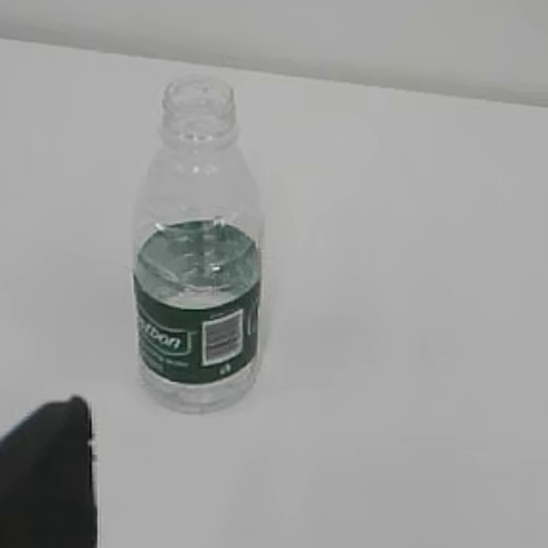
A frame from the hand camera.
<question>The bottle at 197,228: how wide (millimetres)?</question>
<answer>My estimate is 56 mm.</answer>
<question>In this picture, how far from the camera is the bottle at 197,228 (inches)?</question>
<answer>It's about 16.0 in away.</answer>
